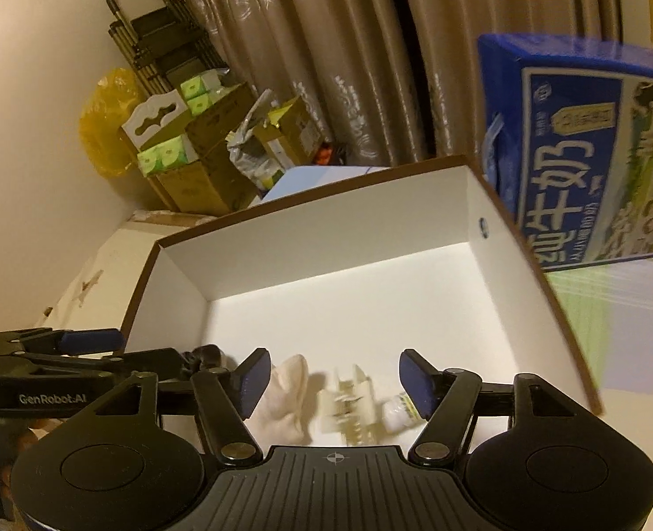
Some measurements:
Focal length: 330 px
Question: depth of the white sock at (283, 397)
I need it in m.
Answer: Around 0.249 metres.

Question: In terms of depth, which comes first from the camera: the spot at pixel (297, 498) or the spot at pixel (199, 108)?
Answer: That would be the spot at pixel (297, 498).

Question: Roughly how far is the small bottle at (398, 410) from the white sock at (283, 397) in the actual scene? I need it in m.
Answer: My estimate is 0.091 metres.

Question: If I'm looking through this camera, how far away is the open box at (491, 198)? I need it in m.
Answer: Approximately 0.236 metres.

